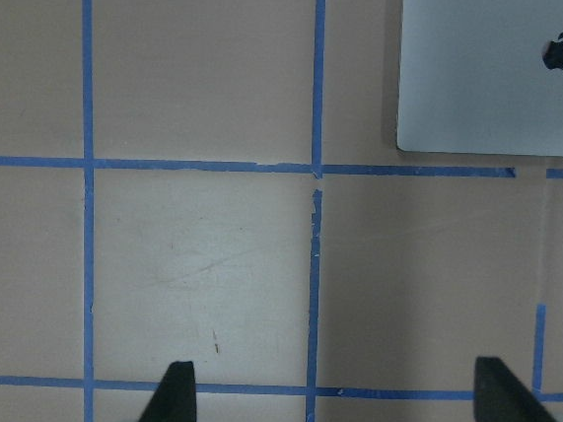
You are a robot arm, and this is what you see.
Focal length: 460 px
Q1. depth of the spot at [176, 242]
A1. Approximately 49.3cm

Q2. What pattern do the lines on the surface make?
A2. A grid of rectangles

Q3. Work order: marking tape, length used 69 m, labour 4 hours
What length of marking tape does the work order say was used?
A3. 69 m

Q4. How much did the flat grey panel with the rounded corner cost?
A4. The photo doesn't show what the panel cost, so I can't tell.

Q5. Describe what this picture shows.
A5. A dull greyish-brown surface is marked with blue lines, with a flat grey panel at the top right, part of a small dark object at the right edge, and two dark gripper fingers at the bottom.

